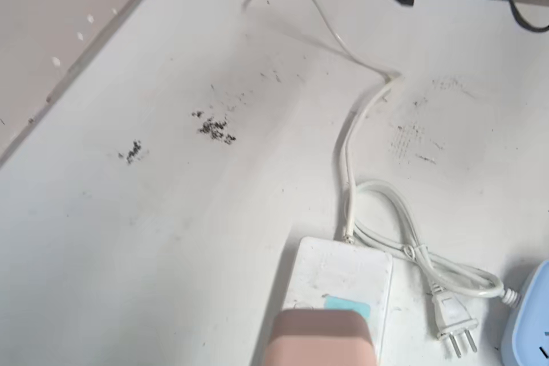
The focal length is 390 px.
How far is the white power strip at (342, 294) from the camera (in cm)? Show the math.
Physical size ~ 7.6 cm
Opposite edges: (290, 280), (387, 307)
Size in pixels = sqrt((387 - 290)**2 + (307 - 280)**2) = 101 px
Distance = focal length * physical size / size in pixels = 390 * 7.6 / 101 = 29.3 cm
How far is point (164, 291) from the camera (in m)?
0.34
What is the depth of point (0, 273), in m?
0.36
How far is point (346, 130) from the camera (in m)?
0.41
